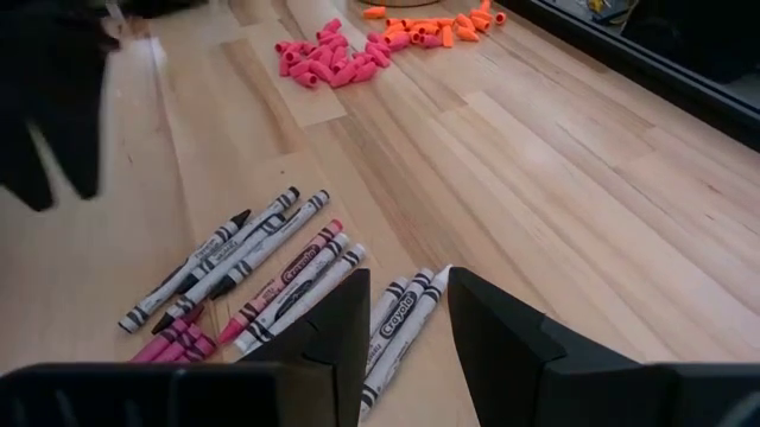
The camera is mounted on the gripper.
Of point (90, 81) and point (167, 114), point (167, 114) is lower.
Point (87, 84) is 87 mm above the tabletop.
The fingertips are 89 mm off the tabletop.
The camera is 184 mm above the tabletop.
